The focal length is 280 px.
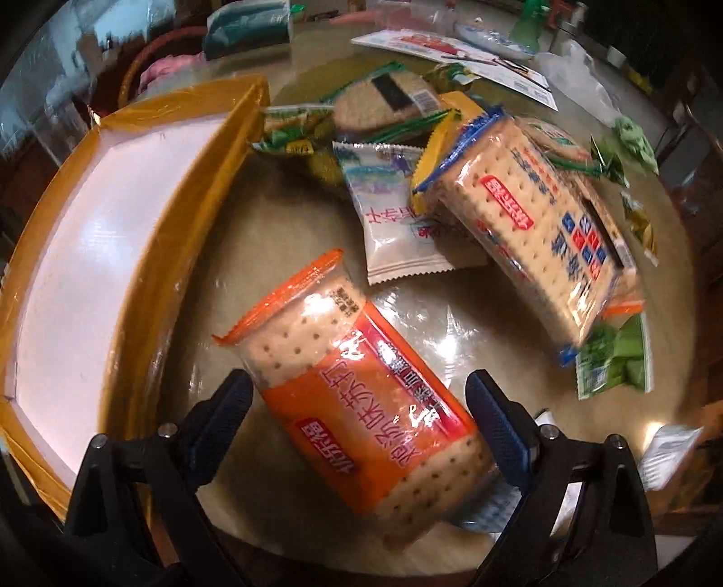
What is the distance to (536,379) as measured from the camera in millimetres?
154

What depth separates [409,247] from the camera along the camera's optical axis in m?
0.140

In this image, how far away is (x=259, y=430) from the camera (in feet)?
0.446

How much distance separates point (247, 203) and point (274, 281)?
78 mm

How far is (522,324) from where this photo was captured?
0.556ft

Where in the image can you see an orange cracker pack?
(361, 398)

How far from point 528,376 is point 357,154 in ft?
0.598

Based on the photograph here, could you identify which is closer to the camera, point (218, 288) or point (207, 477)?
point (207, 477)

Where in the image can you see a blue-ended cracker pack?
[537,235]

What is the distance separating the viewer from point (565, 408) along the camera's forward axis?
0.144 m

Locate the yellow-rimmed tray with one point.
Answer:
(176, 225)

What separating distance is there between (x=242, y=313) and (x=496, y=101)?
39.4cm

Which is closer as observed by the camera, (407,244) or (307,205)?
(407,244)

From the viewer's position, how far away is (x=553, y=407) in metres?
0.145

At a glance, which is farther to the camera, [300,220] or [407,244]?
[300,220]

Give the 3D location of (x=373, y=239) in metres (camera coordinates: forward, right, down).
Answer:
(0.139, 0.007, -0.030)

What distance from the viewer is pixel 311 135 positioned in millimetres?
170

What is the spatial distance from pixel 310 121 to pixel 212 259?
0.408ft

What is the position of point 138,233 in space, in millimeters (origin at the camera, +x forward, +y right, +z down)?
(151, -161, -48)

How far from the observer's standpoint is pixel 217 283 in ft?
0.560
